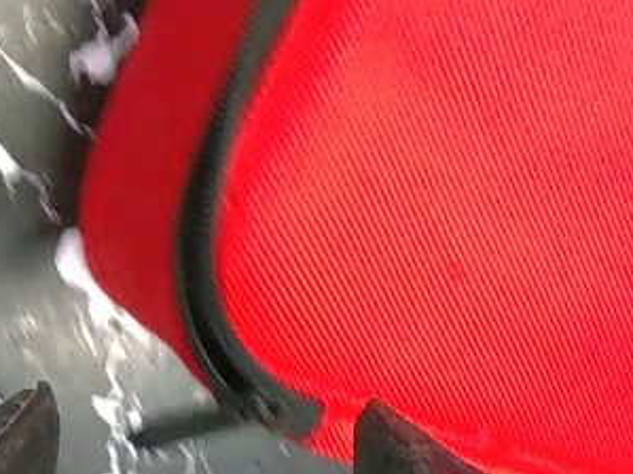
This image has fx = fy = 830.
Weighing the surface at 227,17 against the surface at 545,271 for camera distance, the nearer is the surface at 227,17.
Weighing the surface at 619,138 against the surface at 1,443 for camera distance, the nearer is the surface at 1,443.
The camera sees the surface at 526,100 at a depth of 0.187m.
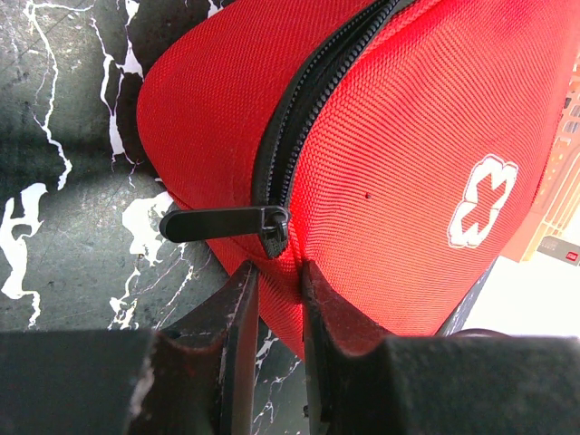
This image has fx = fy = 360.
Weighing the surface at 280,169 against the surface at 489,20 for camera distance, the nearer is the surface at 280,169.
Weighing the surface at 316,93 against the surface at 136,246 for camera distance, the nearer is the surface at 316,93.
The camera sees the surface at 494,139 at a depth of 0.175m.
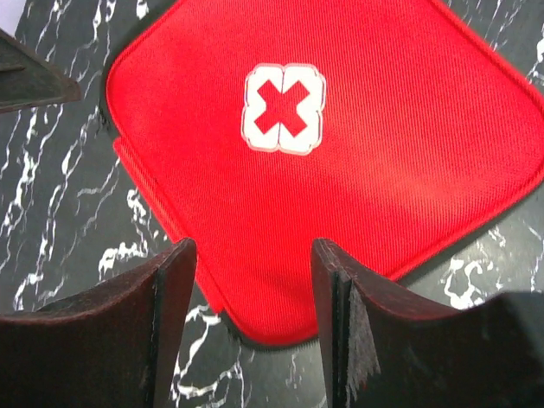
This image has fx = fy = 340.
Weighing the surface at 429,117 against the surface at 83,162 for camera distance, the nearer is the surface at 429,117.
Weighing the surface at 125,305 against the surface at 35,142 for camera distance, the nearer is the surface at 125,305.
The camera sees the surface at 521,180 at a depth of 0.180m.
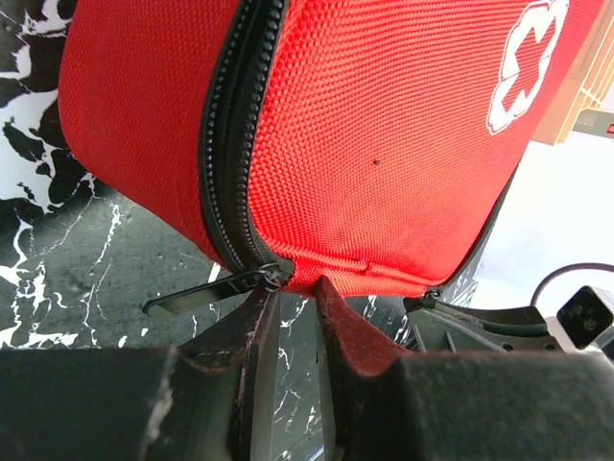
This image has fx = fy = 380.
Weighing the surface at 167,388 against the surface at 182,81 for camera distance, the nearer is the surface at 167,388.
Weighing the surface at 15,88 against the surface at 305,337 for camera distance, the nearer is the surface at 15,88.
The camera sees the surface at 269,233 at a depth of 0.112m.
